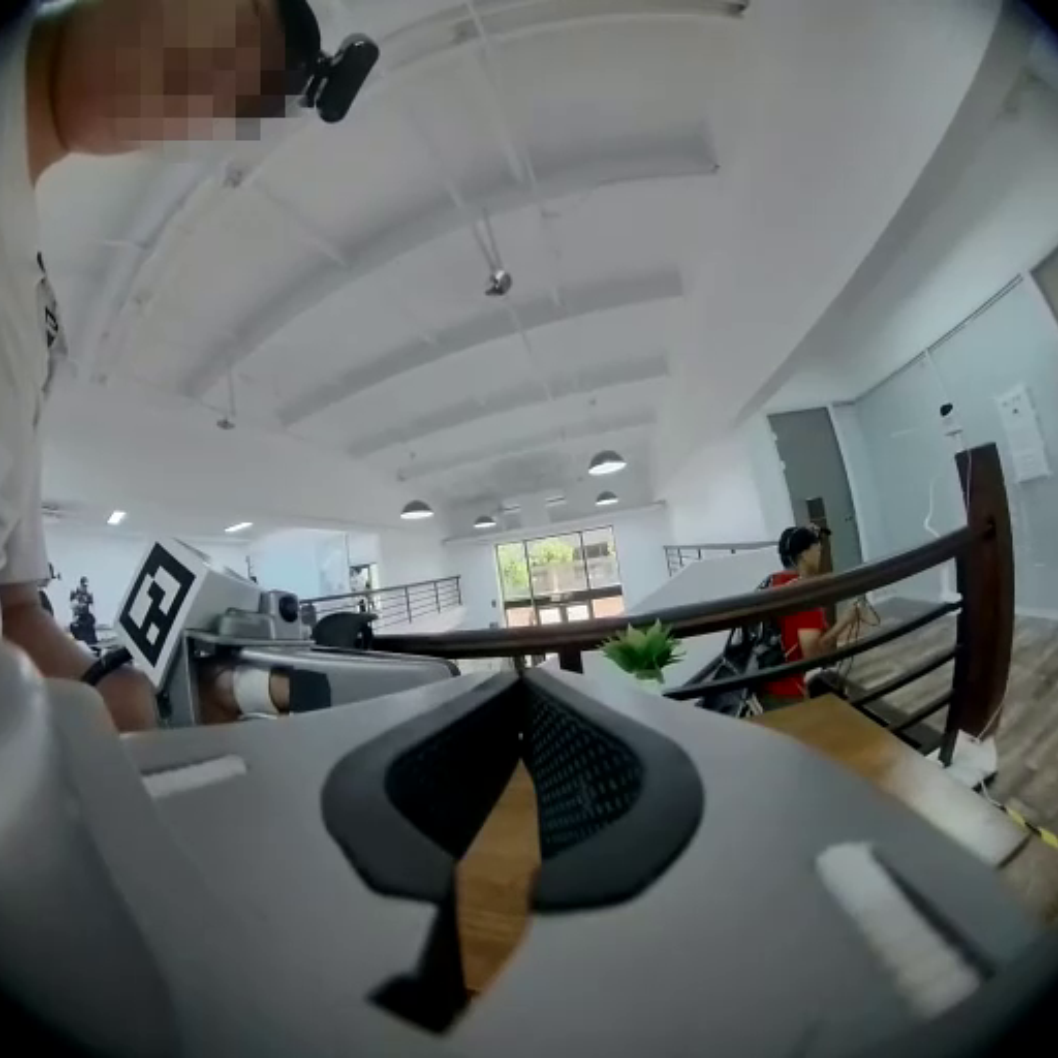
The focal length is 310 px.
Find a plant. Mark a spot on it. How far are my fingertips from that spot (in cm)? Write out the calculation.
Where the fingertips would meet: at (507, 667), depth ≈ 10.7 cm
Plant: at (641, 651), depth ≈ 60.1 cm
Ahead = object depth - fingertip depth = 60.1 - 10.7 = 49.4 cm
Right of the fingertips ≈ 24.4 cm
Down from the fingertips ≈ 22.2 cm
Total distance = sqrt(ahead^2 + right^2 + down^2) = sqrt(49.4^2 + 24.4^2 + 22.2^2) = 59.4 cm
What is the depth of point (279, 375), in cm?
317.9
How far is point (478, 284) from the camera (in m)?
2.678
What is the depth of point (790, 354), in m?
1.552
